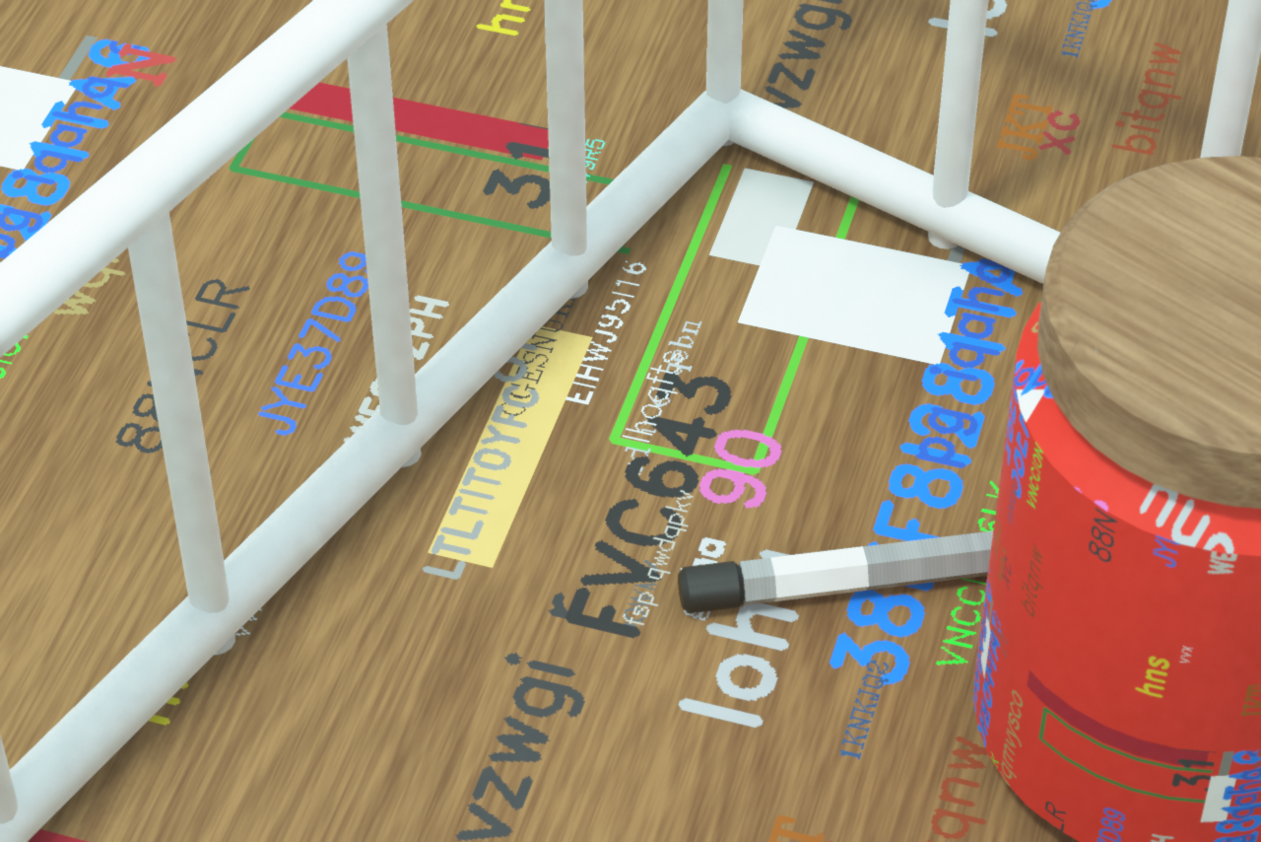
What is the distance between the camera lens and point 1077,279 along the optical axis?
431mm

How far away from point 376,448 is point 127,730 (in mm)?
70

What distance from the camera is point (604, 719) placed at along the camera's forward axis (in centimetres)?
50.6

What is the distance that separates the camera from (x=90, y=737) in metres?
0.491

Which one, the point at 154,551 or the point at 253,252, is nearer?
the point at 154,551

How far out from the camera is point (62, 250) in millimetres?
427

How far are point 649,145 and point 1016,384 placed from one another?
0.161 m

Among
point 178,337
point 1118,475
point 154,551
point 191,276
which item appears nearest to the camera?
point 1118,475

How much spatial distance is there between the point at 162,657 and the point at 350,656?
0.033 m

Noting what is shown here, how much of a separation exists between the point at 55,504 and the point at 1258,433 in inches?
8.96

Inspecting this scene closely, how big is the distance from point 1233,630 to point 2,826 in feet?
0.637

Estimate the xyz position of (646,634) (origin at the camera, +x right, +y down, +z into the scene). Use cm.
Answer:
(0.3, 3.7, 51.9)

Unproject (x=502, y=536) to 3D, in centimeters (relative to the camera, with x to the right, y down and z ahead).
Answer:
(-2.2, 2.0, 53.4)

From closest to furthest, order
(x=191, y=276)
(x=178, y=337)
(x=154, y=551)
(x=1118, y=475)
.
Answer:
(x=1118, y=475) → (x=178, y=337) → (x=154, y=551) → (x=191, y=276)

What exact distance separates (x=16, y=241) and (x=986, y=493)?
0.194 metres

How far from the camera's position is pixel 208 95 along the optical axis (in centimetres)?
44.8

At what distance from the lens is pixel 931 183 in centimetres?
57.8

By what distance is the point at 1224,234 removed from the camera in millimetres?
437

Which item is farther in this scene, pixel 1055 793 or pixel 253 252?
pixel 253 252

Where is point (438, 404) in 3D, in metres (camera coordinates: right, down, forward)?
(-0.034, -0.003, 0.542)

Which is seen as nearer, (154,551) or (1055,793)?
(1055,793)

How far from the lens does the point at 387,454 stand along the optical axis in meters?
0.534

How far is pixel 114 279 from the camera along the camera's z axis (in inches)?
22.75
